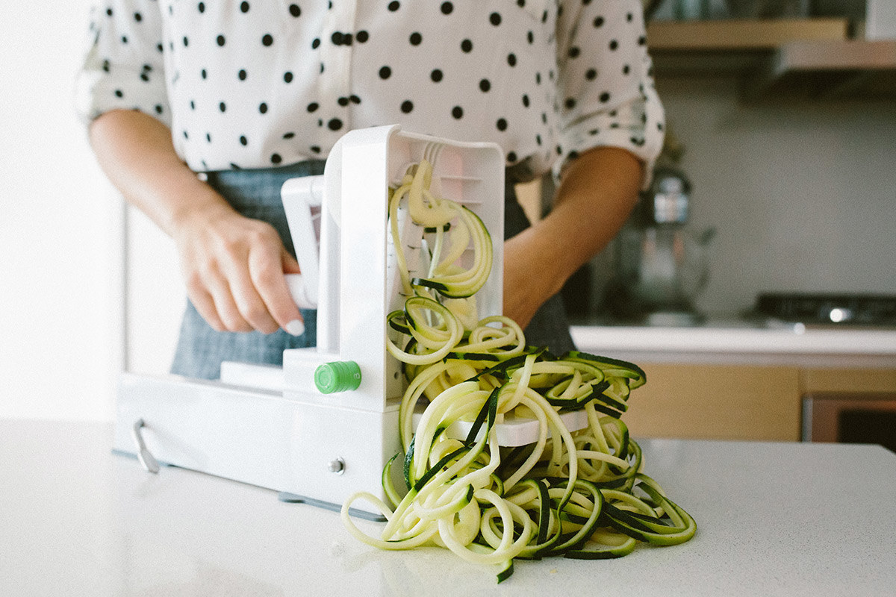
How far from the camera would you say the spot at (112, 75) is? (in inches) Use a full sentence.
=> Looking through the camera, the spot at (112, 75) is about 38.9 inches away.
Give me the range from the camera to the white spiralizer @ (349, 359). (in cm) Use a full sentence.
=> Seen from the camera, the white spiralizer @ (349, 359) lies at a depth of 68.6 centimeters.
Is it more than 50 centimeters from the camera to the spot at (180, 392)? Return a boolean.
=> true
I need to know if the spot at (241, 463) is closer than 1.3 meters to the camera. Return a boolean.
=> true
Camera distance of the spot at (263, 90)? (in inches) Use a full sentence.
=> The camera sees the spot at (263, 90) at a depth of 35.1 inches.
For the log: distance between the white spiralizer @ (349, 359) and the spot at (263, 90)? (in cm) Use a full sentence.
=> Measured point to point, the white spiralizer @ (349, 359) and the spot at (263, 90) are 30.3 centimeters apart.
